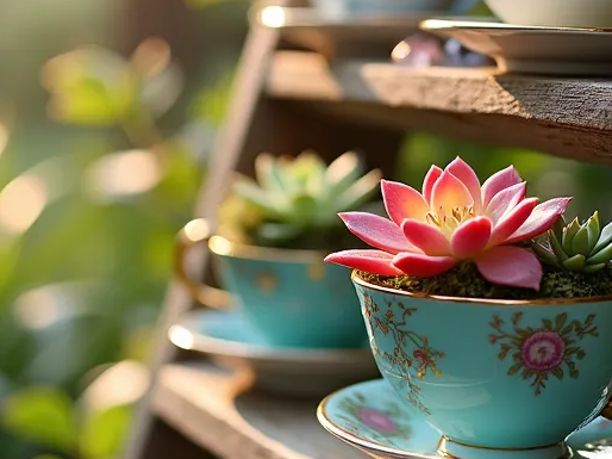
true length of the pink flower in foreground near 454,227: 9.1 centimetres
